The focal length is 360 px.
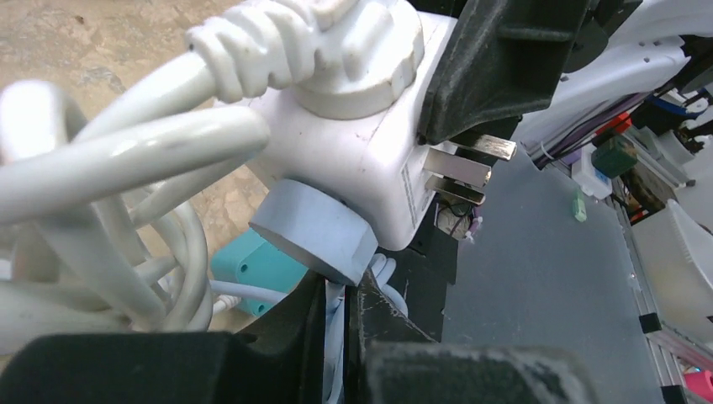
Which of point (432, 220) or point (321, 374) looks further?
point (432, 220)

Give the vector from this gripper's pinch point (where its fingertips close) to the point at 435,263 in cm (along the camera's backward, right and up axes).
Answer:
(-26.2, 9.2, -4.2)

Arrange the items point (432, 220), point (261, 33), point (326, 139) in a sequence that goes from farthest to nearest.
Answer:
point (432, 220) → point (326, 139) → point (261, 33)

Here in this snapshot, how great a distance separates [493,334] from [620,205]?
2.118 feet

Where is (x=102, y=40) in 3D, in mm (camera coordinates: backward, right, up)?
(-338, -246, 155)

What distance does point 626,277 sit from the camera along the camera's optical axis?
65.6 cm

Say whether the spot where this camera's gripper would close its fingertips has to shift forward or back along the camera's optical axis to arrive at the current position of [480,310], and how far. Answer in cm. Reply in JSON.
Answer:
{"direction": "forward", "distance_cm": 26.0}

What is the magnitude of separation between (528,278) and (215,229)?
405mm

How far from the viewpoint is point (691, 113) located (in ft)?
3.628

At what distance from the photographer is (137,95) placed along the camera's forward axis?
0.061 m

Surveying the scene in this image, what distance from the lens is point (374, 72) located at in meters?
0.076

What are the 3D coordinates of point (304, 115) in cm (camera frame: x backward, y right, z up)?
(-8.9, -1.4, 2.2)

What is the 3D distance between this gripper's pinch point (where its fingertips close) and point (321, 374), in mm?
59

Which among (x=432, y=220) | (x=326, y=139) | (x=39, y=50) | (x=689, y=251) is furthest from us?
(x=689, y=251)

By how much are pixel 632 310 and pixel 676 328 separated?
3.03 inches

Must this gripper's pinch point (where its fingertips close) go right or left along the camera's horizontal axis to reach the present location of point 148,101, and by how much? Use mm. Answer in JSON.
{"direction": "left", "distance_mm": 28}

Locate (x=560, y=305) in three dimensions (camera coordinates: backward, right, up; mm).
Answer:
(-498, 275, -140)

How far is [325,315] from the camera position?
109 mm

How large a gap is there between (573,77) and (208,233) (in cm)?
37.5

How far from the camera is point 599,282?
59.0cm

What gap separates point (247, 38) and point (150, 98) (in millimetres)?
20

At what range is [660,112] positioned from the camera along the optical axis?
1.160 meters

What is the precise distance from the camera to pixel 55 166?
54 millimetres

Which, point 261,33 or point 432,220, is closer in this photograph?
point 261,33

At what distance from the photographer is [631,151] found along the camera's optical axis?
739 mm

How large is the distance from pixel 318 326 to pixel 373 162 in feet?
0.144

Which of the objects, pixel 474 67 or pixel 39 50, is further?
pixel 39 50
